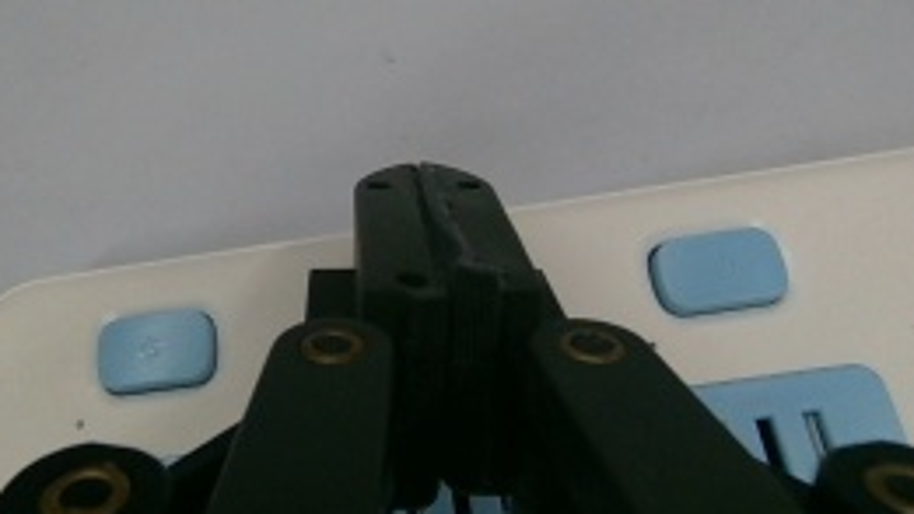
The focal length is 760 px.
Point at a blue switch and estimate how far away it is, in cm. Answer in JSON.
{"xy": [716, 270], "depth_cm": 11.0}
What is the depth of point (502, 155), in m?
0.156
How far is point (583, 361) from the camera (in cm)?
7.3
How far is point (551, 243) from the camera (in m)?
0.117
